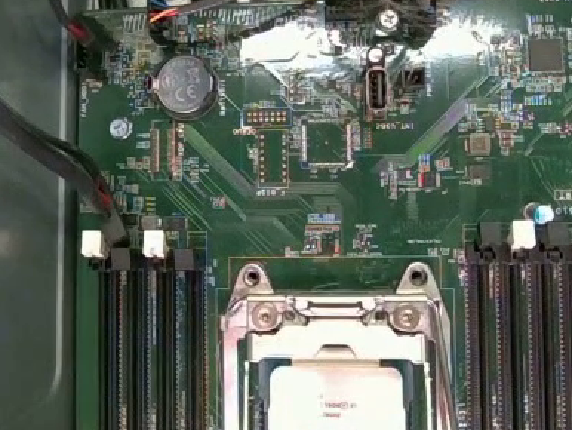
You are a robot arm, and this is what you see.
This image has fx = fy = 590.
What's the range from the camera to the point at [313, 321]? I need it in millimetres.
193
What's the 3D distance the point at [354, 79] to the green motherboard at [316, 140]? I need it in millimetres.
25
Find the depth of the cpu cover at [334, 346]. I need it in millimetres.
192
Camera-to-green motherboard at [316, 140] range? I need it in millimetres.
200
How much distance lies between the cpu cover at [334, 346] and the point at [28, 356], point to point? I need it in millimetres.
95
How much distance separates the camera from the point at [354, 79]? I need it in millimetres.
199
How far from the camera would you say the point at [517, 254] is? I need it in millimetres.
181
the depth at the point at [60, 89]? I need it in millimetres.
197
